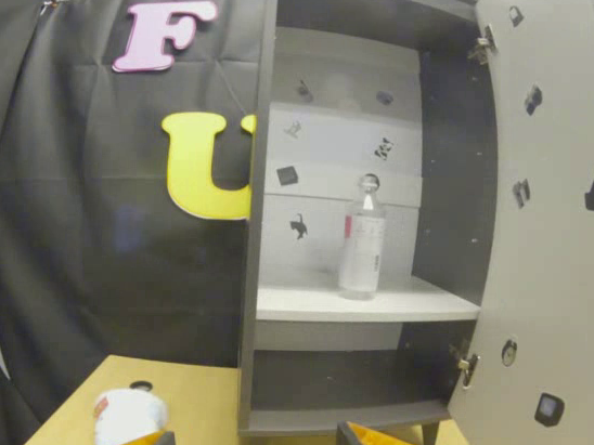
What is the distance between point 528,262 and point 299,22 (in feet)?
2.41

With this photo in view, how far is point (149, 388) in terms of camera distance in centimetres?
71.8

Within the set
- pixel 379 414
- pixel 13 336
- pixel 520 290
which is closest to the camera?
pixel 520 290

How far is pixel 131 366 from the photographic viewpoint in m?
0.82

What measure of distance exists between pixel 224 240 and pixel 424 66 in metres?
0.74

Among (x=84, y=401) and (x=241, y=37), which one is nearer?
(x=84, y=401)

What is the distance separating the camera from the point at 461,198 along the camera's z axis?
0.62 m

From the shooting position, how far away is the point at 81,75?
82.7 centimetres

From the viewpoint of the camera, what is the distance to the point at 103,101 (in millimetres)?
849

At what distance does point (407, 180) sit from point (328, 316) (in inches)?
18.28

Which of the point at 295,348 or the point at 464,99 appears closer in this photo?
the point at 464,99

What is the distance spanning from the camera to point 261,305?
1.573ft

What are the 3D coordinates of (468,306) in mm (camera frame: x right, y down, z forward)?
(297, 152, 523)

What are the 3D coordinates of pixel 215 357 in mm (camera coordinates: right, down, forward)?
(-232, 444, 911)

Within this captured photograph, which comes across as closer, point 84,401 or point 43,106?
point 84,401

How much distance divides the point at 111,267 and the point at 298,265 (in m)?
0.52

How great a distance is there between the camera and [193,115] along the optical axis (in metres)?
0.89

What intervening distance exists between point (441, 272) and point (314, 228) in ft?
0.97

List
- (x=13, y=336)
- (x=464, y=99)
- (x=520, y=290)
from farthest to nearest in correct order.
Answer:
(x=13, y=336) → (x=464, y=99) → (x=520, y=290)

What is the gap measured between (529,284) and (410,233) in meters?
0.41

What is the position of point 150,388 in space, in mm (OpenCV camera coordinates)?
(-365, 472, 723)

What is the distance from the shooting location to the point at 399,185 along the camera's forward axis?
0.79 metres

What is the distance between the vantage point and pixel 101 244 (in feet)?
2.76
